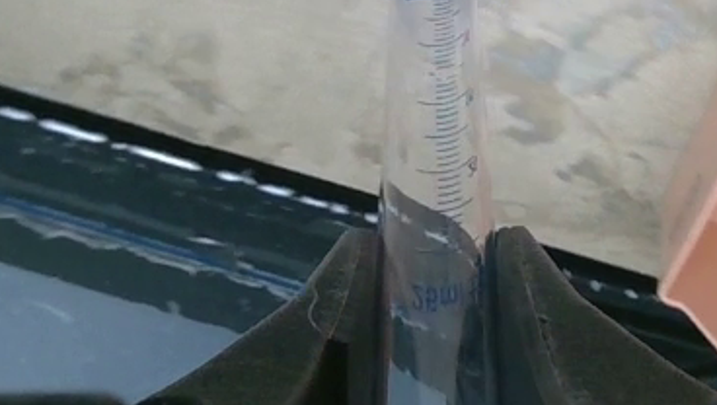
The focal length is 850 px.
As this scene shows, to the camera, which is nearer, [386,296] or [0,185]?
[386,296]

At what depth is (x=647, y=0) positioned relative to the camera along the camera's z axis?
0.24 m

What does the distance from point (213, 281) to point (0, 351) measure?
0.607 ft

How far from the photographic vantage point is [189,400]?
0.08 meters

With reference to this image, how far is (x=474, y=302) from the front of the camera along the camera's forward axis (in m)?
0.13

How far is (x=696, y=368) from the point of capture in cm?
34.8

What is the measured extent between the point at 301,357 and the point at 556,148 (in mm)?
225

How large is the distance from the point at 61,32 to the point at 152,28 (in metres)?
0.04

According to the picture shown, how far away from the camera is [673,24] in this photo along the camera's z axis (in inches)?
9.74

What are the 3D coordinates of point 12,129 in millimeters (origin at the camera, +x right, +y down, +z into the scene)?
(-142, -31, 364)

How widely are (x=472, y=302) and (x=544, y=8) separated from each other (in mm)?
155

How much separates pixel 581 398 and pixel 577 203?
0.822ft

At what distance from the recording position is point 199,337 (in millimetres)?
447

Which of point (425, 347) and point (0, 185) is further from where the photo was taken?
point (0, 185)

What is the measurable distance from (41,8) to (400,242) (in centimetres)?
22.8

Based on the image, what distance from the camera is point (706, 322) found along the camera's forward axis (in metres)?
0.27

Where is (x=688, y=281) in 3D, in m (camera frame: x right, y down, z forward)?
(0.113, 0.027, 0.280)

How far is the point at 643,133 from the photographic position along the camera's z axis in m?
0.28

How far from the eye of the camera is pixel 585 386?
7.8 centimetres

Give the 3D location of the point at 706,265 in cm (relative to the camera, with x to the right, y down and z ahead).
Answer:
(12.1, 2.2, 28.4)
